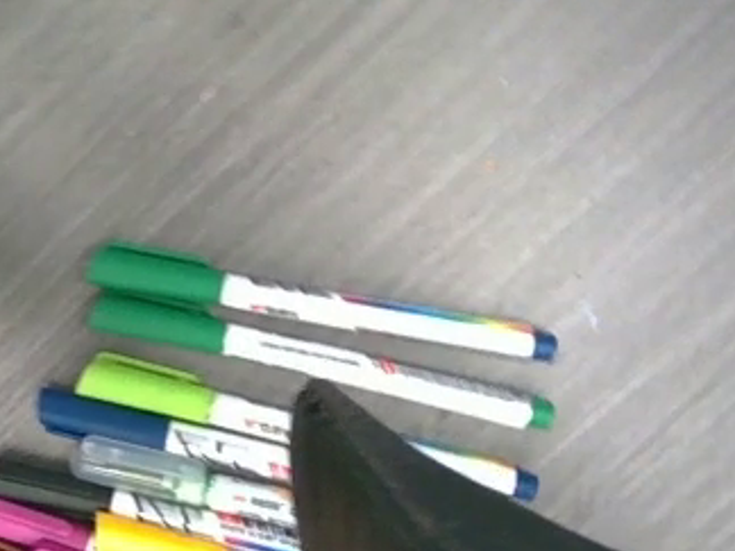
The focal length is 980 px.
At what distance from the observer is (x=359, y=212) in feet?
1.011

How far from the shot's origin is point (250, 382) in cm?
30.8

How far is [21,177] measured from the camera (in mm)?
293

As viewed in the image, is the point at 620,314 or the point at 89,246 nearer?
the point at 89,246

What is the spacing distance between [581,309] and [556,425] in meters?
0.036

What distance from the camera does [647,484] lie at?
32.4 cm

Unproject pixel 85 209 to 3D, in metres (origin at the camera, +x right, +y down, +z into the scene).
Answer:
(-0.088, -0.021, 0.297)

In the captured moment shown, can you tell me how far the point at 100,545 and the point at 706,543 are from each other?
184mm

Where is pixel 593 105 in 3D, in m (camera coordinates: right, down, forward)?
(0.064, -0.051, 0.316)

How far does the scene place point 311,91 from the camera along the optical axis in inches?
11.98

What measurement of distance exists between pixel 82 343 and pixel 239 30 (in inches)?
4.27

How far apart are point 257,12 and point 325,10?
21 millimetres

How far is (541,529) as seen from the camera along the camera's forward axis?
0.307 ft

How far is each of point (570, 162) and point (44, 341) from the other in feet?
0.556

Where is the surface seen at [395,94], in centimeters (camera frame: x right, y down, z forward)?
(0.7, -5.5, 30.8)

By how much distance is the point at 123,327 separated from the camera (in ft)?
0.963

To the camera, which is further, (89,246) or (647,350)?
(647,350)

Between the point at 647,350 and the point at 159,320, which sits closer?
the point at 159,320

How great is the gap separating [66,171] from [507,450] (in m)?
0.161

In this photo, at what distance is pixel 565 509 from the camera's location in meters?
0.321

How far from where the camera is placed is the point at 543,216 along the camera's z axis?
1.036 feet
